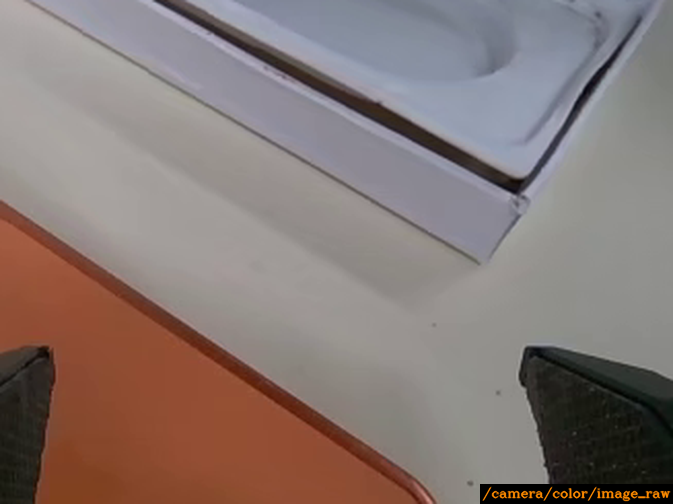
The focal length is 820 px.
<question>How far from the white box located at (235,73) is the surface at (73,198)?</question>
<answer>roughly 4.8 cm</answer>
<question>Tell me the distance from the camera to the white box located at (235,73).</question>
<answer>It's roughly 19.3 cm from the lens.</answer>
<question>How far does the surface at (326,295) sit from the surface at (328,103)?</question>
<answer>The distance is about 4.3 cm.</answer>
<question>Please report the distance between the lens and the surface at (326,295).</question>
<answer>About 18.1 cm from the camera.</answer>
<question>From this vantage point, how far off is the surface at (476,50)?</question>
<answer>I'd estimate 23.2 cm.</answer>
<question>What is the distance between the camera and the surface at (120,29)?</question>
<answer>The surface at (120,29) sits about 20.3 cm away.</answer>
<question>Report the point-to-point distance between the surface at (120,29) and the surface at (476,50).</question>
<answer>I'd say 9.6 cm.</answer>
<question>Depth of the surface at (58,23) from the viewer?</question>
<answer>That's 21.3 cm.</answer>
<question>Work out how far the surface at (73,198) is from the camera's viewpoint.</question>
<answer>18.3 cm, roughly.</answer>
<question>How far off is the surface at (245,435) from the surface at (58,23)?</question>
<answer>About 13.4 cm.</answer>
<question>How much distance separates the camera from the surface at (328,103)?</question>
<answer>About 18.4 cm from the camera.</answer>
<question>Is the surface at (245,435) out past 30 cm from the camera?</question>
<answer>no</answer>
